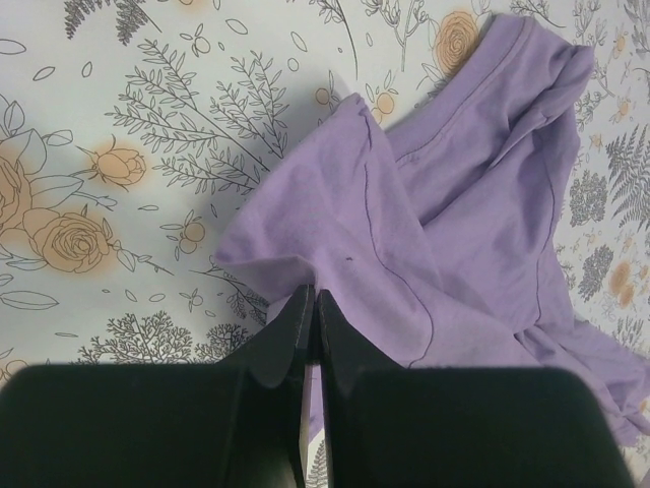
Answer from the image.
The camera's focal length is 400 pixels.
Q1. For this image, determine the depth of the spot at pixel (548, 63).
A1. It's about 0.265 metres away.

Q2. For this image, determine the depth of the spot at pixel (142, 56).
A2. It's about 0.167 metres away.

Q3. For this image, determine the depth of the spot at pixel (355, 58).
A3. It's about 0.215 metres away.

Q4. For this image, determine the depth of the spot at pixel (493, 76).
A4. It's about 0.251 metres away.

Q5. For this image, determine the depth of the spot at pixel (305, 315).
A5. It's about 0.110 metres away.

